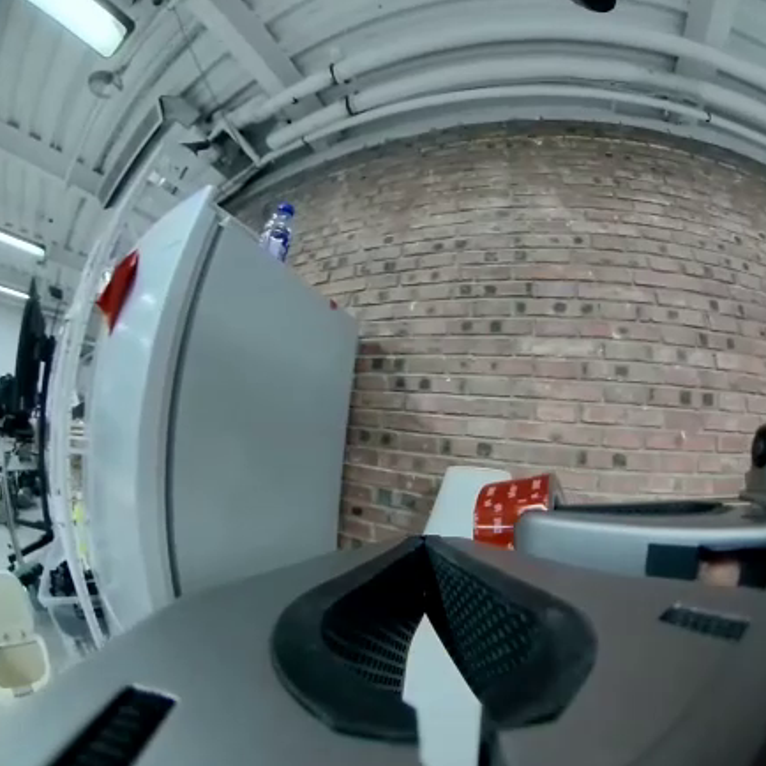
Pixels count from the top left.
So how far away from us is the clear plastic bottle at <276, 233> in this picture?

0.526 metres

